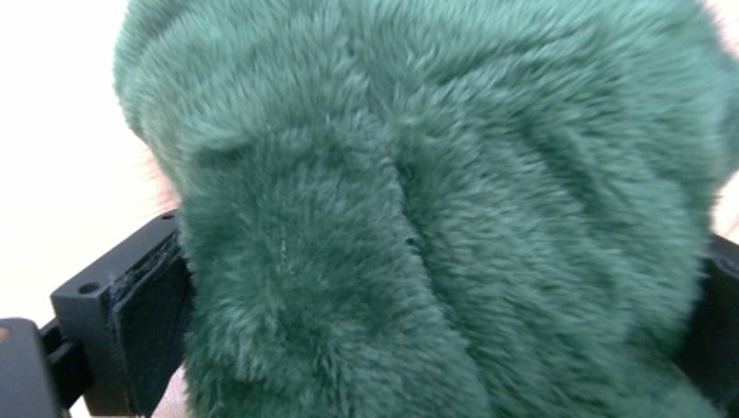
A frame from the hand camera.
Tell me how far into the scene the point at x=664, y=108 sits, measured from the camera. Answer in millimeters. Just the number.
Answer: 62
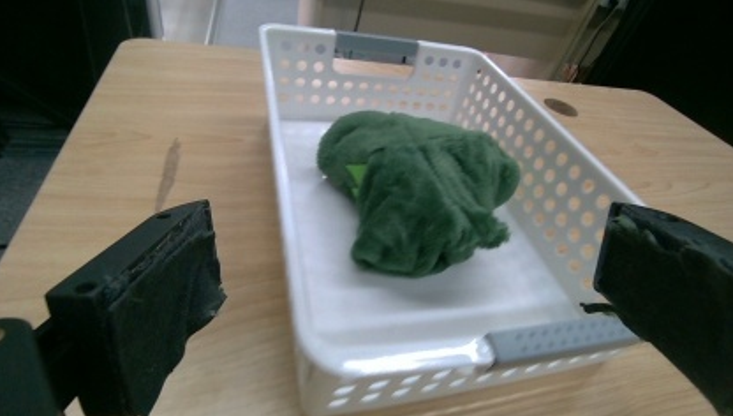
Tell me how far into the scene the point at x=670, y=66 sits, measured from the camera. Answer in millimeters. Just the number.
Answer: 1217
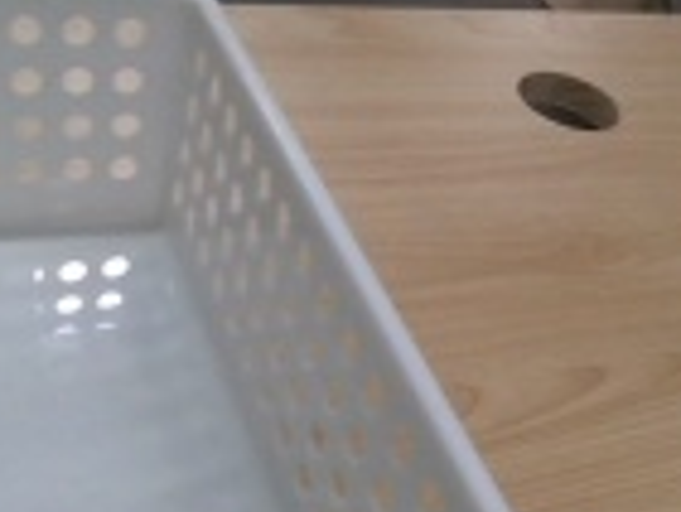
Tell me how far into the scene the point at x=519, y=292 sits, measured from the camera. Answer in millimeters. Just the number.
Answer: 377
